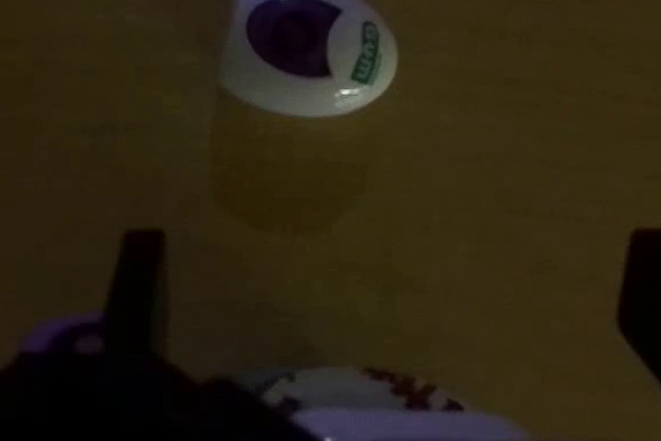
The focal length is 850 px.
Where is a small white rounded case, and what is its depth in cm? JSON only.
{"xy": [310, 42], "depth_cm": 23.8}
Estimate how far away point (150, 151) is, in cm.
25.0
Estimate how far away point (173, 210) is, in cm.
25.0
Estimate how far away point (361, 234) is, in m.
0.256
